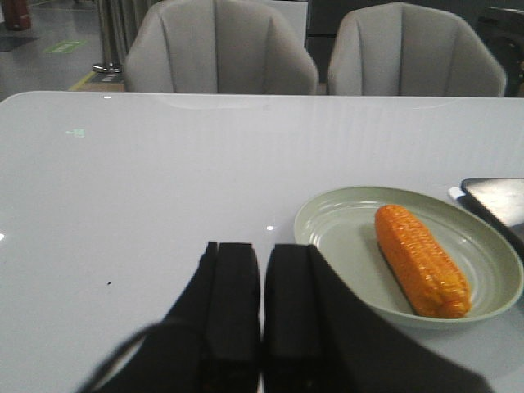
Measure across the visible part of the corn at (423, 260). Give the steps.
True size ≈ 4.3 cm
Endpoints: (396, 276), (443, 249)
Size in the image = sqrt((443 - 396)^2 + (276 - 249)^2) = 54 px
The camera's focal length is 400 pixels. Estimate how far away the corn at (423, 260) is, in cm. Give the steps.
Depth = focal length * true size / size in the image = 400 * 4.3 / 54 = 31.9 cm
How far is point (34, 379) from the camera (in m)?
0.267
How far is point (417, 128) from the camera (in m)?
0.721
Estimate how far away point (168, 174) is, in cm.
52.8
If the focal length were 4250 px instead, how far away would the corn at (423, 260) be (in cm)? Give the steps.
Depth = focal length * true size / size in the image = 4250 * 4.3 / 54 = 338.4 cm
